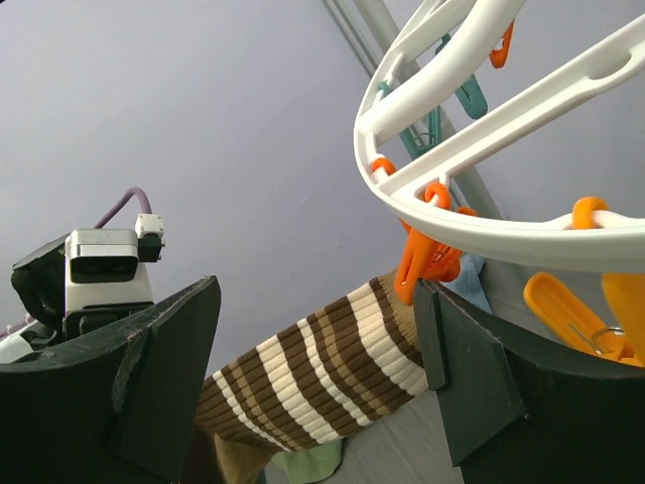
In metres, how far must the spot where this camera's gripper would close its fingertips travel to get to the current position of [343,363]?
0.08

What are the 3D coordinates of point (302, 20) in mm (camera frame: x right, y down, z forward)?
(-45, -474, 841)

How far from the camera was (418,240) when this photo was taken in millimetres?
178

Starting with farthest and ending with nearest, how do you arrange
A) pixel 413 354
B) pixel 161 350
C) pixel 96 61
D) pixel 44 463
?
pixel 96 61 → pixel 413 354 → pixel 161 350 → pixel 44 463

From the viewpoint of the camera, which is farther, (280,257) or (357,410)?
(280,257)

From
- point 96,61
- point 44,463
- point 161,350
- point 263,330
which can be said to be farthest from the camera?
point 263,330

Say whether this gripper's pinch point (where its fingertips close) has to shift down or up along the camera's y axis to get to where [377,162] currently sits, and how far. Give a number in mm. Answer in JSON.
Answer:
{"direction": "up", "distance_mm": 55}

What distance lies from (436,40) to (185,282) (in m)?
0.78

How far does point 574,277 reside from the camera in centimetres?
62.5

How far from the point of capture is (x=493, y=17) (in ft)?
0.56

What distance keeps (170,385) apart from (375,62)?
87.5 centimetres

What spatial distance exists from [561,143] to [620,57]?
539 millimetres

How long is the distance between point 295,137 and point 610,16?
592 mm

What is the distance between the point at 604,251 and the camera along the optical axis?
0.10 m

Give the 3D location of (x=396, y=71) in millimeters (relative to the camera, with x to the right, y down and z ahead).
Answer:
(45, -105, 242)

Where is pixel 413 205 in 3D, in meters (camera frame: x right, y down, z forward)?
(0.037, -0.015, 0.162)

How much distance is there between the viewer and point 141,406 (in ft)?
0.29

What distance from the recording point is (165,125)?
2.657 ft

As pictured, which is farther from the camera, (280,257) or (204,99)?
(280,257)

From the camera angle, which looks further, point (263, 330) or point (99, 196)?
point (263, 330)

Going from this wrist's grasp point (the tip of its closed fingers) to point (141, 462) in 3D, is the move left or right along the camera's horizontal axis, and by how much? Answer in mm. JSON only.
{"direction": "left", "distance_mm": 39}

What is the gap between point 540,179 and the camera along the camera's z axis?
0.69 metres

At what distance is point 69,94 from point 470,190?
30.50 inches

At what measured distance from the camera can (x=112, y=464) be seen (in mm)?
79

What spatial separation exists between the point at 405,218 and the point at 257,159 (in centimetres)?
74.8

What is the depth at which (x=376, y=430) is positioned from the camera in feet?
2.04

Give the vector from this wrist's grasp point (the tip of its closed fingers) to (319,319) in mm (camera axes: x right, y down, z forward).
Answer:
(0, 26, 77)
